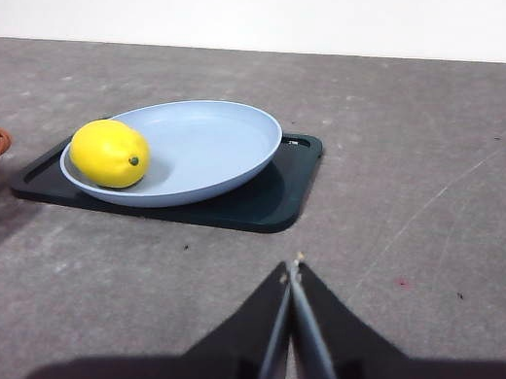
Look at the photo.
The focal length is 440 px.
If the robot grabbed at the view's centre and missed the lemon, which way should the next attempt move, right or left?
left
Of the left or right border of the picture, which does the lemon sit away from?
right
